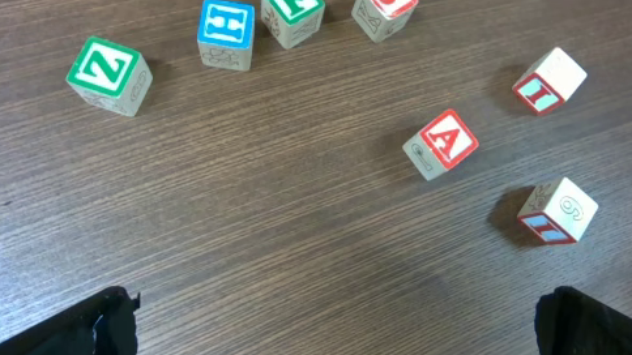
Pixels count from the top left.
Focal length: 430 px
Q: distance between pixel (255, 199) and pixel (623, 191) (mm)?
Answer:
Estimated: 262 millimeters.
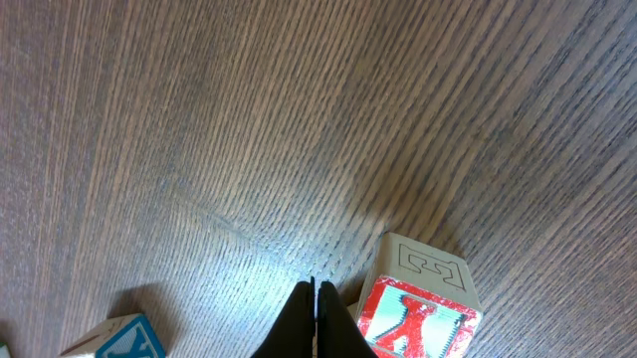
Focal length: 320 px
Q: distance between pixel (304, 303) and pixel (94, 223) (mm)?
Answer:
Estimated: 136 millimeters.
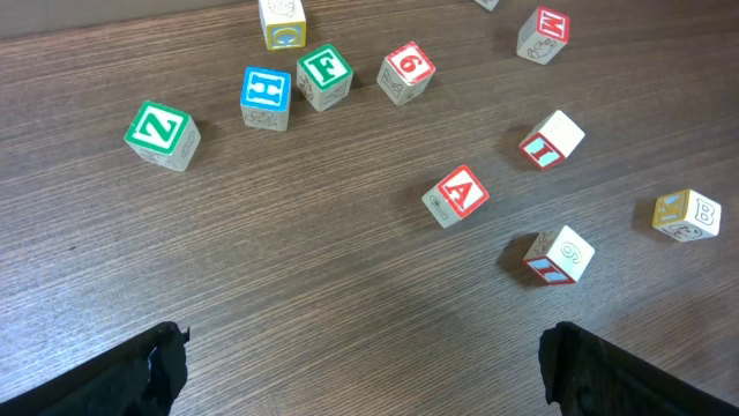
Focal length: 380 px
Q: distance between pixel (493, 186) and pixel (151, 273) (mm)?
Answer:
Estimated: 249 millimeters.
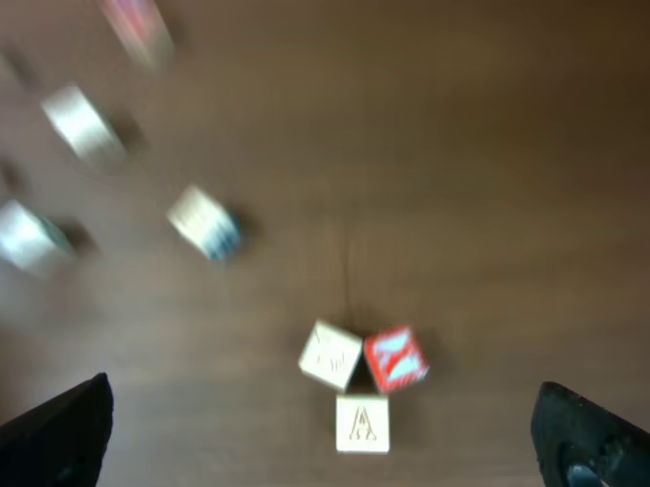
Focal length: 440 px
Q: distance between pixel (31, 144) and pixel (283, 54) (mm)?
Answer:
Estimated: 219 millimeters.
